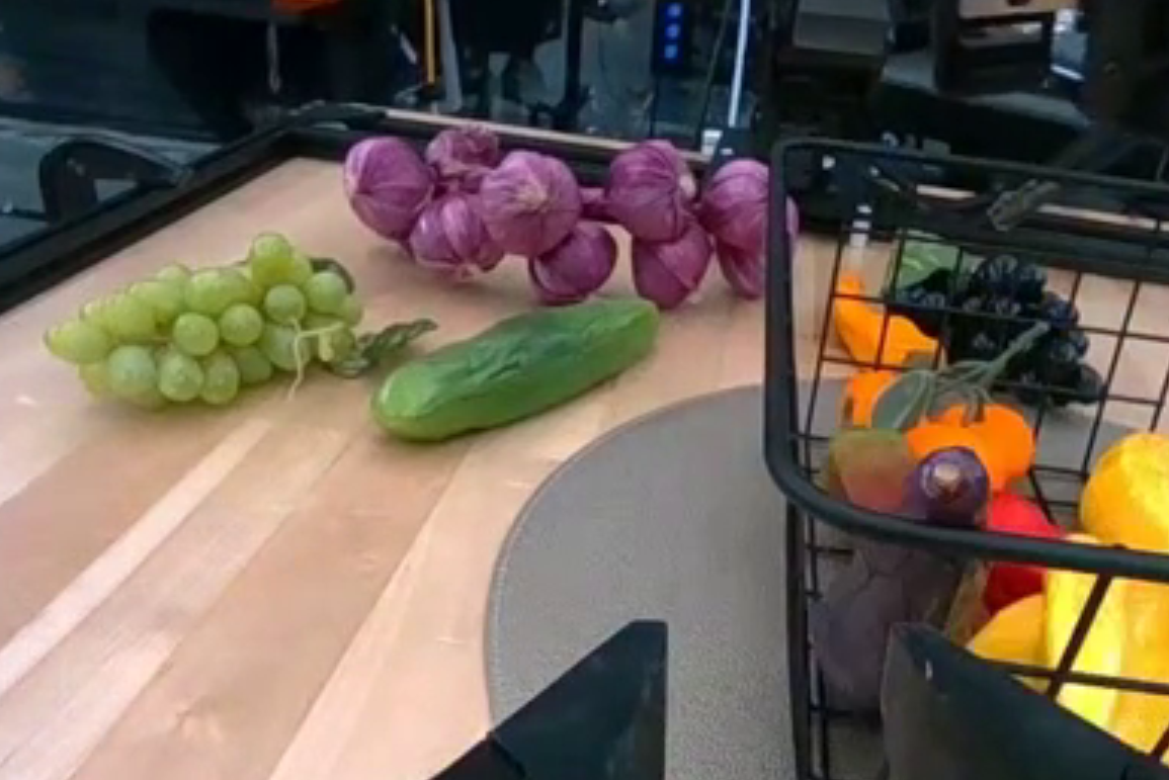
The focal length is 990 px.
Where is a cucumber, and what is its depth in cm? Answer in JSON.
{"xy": [517, 362], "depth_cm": 42.8}
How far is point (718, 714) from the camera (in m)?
0.309
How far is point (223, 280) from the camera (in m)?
0.394
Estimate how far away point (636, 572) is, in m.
0.363
